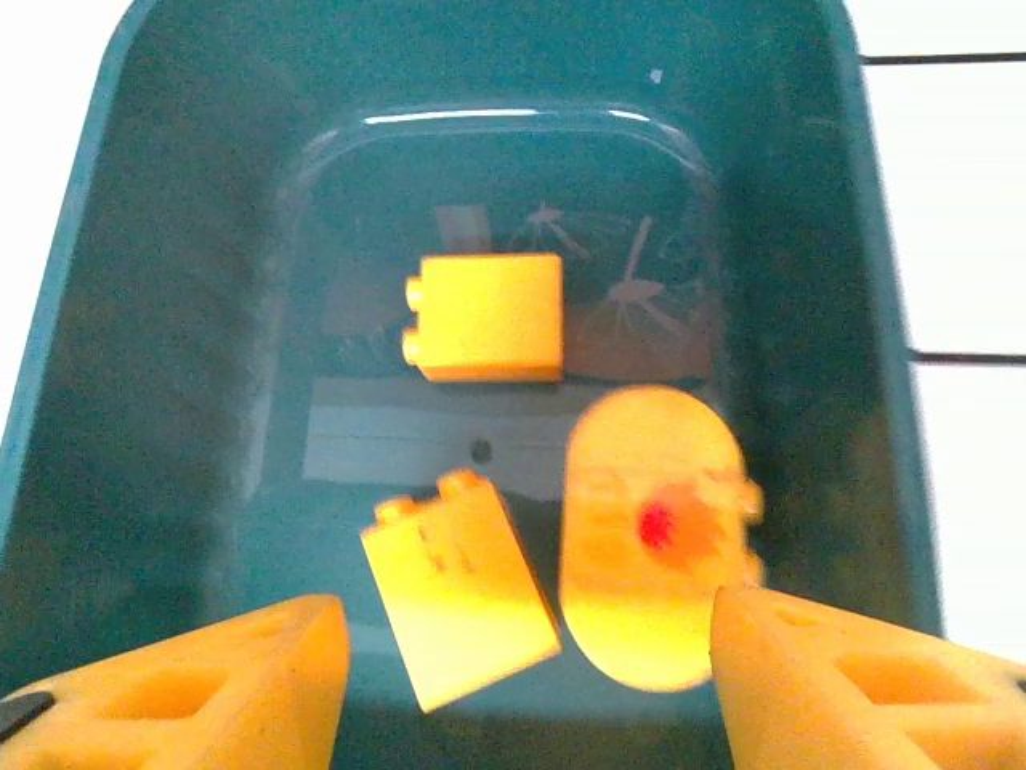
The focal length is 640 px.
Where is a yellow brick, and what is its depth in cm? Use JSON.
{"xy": [489, 312], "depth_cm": 16.9}
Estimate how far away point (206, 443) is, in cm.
16.6
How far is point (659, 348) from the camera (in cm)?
17.8
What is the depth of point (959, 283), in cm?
17.9
